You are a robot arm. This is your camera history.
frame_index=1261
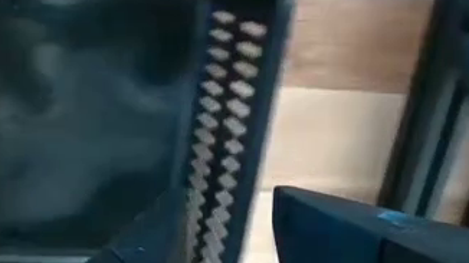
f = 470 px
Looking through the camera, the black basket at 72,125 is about 19.3cm away.
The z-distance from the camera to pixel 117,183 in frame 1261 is 20.9cm.
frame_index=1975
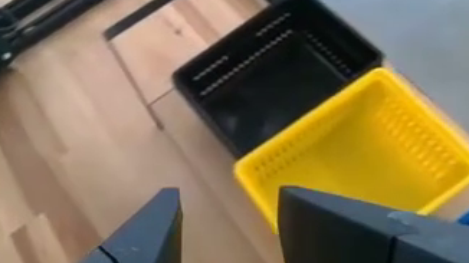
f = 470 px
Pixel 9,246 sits 48.7cm from the camera.
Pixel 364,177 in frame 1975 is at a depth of 45.1cm.
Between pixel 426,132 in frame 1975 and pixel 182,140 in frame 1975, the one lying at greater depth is pixel 182,140 in frame 1975.
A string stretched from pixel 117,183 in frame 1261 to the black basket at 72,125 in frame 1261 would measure 3.4cm.
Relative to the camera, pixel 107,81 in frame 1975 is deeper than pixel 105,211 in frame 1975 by 7.5cm.
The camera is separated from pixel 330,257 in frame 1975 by 8.0cm.
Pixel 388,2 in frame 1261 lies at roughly 21.1cm from the camera.
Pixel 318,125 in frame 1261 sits 22.6cm from the camera.
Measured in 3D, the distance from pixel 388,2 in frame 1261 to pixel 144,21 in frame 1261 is 10.7cm.
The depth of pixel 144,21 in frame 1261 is 18.4cm.
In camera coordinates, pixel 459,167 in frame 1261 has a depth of 24.1cm.
